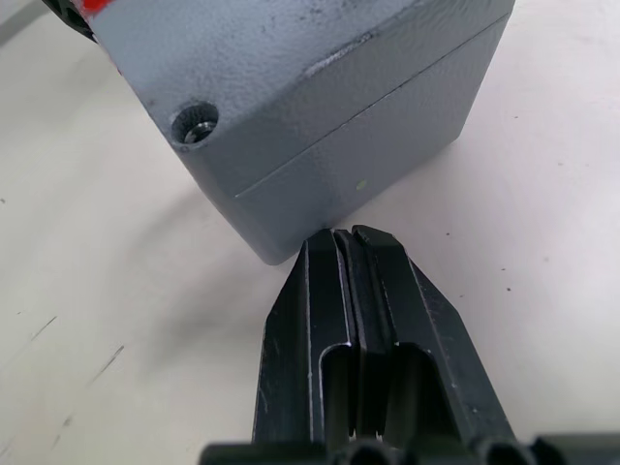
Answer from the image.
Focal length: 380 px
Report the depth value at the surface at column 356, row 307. Depth: 2.6 inches.
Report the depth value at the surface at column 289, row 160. Depth: 2.5 inches.
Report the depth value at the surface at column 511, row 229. Depth: 3.9 inches.
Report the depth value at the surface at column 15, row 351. Depth: 4.2 inches.
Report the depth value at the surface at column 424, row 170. Depth: 4.3 inches.
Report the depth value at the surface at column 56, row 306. Depth: 4.4 inches.
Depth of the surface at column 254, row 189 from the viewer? About 2.5 inches from the camera.
